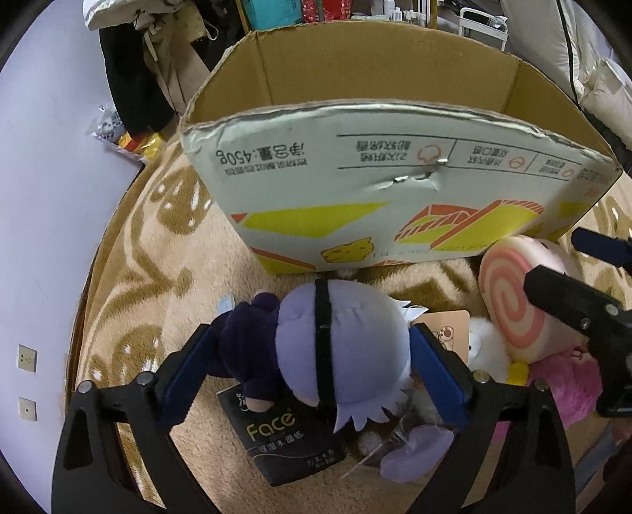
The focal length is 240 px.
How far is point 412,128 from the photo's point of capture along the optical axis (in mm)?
55

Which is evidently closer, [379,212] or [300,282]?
[379,212]

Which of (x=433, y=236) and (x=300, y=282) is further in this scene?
(x=300, y=282)

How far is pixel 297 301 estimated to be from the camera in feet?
0.345

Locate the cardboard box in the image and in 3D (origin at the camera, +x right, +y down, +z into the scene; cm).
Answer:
[395, 189], at (2.9, -2.4, 8.1)

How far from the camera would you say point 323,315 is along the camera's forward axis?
96 millimetres

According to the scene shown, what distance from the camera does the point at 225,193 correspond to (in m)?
0.079

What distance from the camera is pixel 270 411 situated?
10.5 cm

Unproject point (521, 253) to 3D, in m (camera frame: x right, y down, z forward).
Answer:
(0.114, -0.002, 0.097)

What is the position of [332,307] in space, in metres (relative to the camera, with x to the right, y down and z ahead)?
(0.008, 0.020, 0.098)

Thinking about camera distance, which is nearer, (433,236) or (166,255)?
(433,236)

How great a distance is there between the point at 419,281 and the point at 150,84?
0.944m

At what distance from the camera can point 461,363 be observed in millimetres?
72

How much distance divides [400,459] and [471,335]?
2.88 inches

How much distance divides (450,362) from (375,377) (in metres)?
0.031

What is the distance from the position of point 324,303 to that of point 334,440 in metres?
0.074

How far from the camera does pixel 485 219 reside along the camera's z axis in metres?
0.098

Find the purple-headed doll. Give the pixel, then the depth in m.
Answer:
[336,348], 0.089 m

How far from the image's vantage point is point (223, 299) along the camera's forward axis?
0.157 metres
